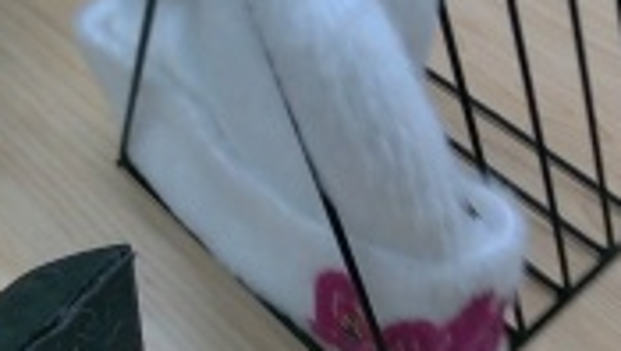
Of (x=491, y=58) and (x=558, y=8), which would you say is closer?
(x=491, y=58)

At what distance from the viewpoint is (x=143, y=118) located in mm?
326

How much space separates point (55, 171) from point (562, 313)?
0.772ft

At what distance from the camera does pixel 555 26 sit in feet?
1.46

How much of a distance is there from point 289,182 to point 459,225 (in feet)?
0.21

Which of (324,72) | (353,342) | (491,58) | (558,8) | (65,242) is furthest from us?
(558,8)

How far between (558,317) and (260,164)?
0.452 feet

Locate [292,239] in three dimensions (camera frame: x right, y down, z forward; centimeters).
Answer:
(-0.5, 2.3, 27.7)

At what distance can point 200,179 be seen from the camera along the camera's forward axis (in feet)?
1.02

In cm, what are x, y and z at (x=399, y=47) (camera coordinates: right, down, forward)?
(2.6, -3.6, 22.2)

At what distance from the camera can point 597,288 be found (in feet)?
1.03

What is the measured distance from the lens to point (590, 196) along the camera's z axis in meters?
0.35

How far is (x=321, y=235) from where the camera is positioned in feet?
0.86

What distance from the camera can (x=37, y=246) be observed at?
340 mm

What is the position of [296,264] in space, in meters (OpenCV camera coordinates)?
(-0.004, 0.032, 0.281)

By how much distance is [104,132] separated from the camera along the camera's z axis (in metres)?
0.39

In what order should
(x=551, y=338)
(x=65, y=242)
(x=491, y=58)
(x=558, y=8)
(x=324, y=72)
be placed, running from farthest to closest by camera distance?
1. (x=558, y=8)
2. (x=491, y=58)
3. (x=65, y=242)
4. (x=551, y=338)
5. (x=324, y=72)

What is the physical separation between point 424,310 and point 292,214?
0.06 m

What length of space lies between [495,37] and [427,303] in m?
0.24

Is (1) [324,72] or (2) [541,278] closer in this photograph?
(1) [324,72]

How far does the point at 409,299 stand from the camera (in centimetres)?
24.8

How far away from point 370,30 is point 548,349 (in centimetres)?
15.8
